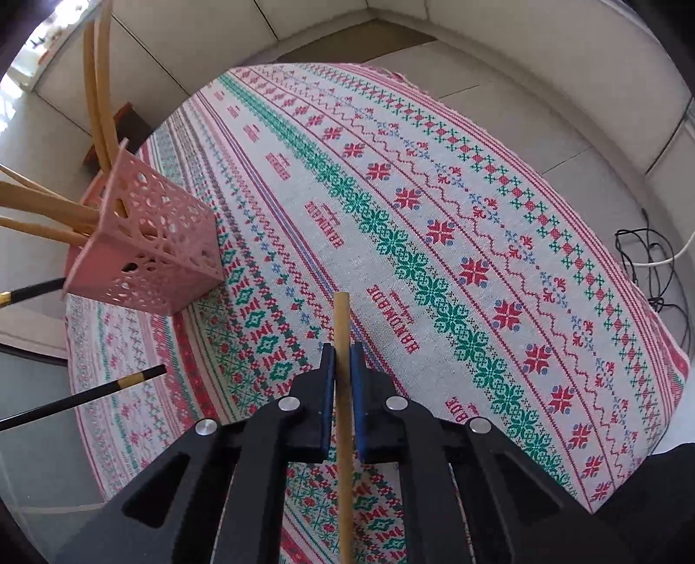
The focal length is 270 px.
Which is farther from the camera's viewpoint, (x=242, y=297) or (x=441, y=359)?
(x=242, y=297)

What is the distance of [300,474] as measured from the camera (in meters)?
0.124

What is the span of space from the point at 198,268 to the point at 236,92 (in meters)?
0.264

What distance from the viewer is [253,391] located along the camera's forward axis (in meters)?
0.145

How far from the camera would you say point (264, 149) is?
19.9 centimetres

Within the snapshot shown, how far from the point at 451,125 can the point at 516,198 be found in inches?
2.84

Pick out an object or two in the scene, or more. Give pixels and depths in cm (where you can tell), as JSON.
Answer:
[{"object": "wooden stick", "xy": [342, 330], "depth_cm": 11.7}, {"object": "basket", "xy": [148, 243], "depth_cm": 11.0}, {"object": "black chopstick", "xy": [87, 397]}]

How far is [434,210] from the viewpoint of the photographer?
142 millimetres

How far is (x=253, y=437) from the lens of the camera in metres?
0.062

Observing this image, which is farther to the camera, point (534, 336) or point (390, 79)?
point (390, 79)

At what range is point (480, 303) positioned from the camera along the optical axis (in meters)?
0.122

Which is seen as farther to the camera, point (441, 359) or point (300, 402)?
point (441, 359)

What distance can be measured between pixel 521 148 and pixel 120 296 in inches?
25.04

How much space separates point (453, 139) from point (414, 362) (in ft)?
0.475

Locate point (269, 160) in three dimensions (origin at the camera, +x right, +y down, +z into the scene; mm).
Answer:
(-59, -102, 192)

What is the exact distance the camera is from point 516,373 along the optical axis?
10.7cm

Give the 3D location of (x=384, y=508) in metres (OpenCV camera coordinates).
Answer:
(0.022, 0.119, 0.106)

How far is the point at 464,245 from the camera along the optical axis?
13.1 centimetres
